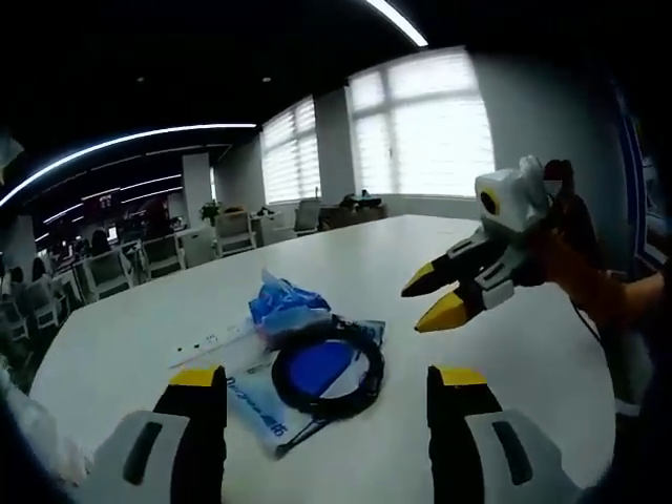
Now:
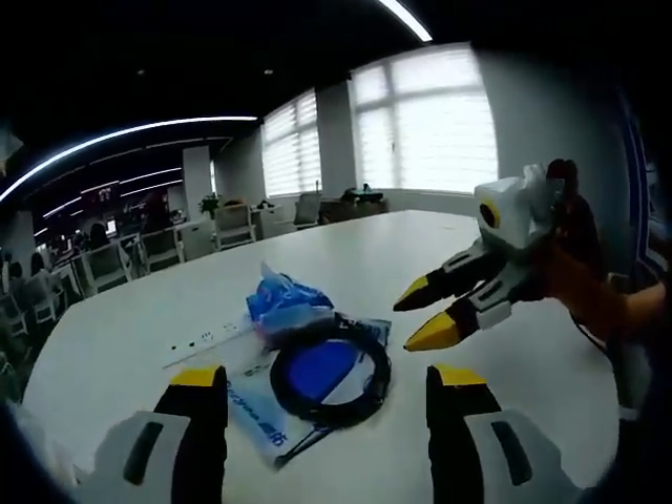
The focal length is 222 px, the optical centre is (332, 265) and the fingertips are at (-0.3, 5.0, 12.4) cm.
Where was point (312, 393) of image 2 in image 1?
[310, 388]
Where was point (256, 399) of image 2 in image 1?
[259, 394]
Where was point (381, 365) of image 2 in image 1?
[375, 363]
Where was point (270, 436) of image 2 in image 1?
[271, 427]
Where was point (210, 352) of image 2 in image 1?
[214, 353]
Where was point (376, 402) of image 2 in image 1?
[370, 396]
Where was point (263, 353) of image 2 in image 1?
[264, 353]
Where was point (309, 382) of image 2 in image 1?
[308, 379]
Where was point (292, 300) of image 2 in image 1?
[291, 303]
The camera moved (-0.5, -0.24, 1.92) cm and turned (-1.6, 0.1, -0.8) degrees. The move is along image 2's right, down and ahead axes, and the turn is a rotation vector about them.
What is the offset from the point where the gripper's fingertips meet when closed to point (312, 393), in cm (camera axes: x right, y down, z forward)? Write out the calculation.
In image 1: (310, 388)
Lens distortion: too large to triangulate
Depth ~ 19.5 cm
Right of the camera ~ -2.0 cm
Down from the camera ~ 12.7 cm
Offset = (right, down, depth) - fingertips = (-2.0, 12.7, 19.5) - (-0.3, 5.0, 12.4) = (-1.7, 7.7, 7.1) cm
Is that point where the fingertips would close? no
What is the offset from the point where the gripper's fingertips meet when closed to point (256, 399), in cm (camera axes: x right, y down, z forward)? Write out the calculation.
In image 1: (259, 394)
Lens distortion: too large to triangulate
Depth ~ 17.9 cm
Right of the camera ~ -7.4 cm
Down from the camera ~ 13.1 cm
Offset = (right, down, depth) - fingertips = (-7.4, 13.1, 17.9) - (-0.3, 5.0, 12.4) = (-7.1, 8.1, 5.5) cm
Is that point where the fingertips would close? no
